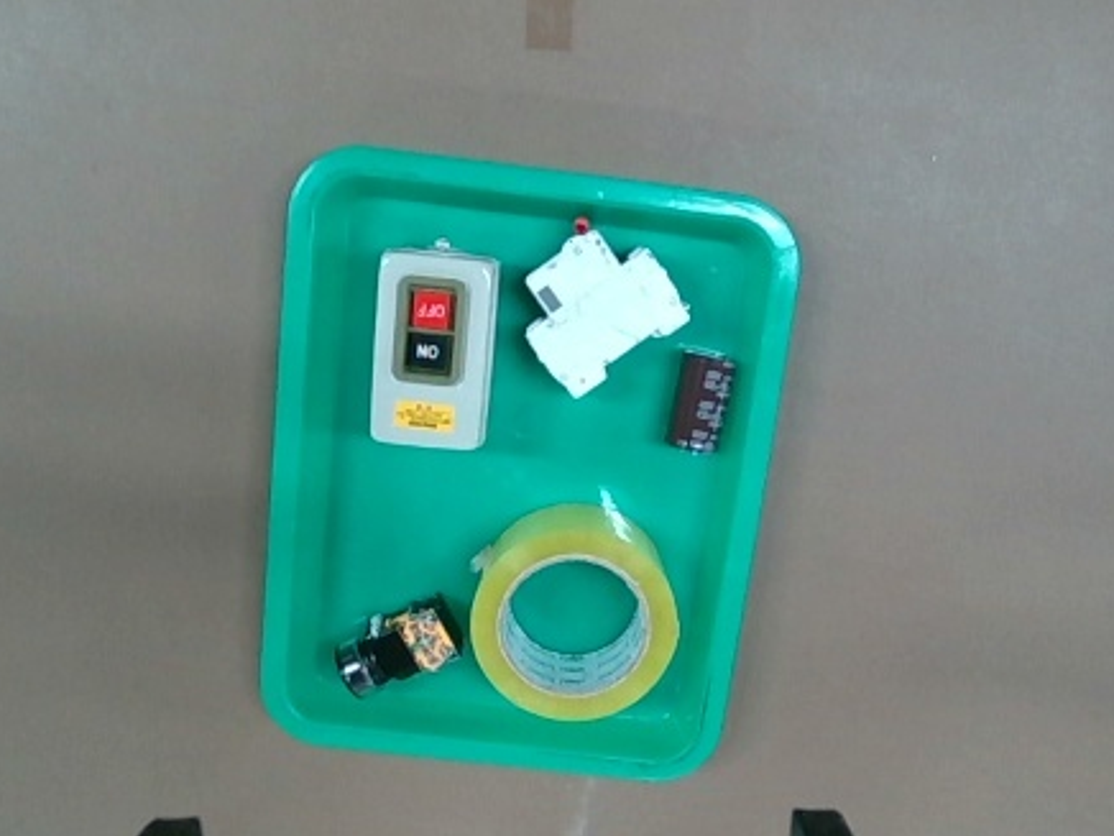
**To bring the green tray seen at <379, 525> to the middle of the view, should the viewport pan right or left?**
left

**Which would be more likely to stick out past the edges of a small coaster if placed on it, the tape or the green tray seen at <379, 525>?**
the green tray

